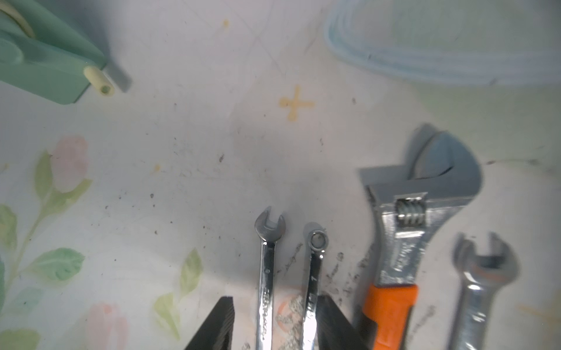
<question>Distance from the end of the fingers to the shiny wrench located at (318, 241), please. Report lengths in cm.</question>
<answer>5 cm</answer>
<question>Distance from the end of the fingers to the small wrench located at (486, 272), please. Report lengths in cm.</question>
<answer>12 cm</answer>
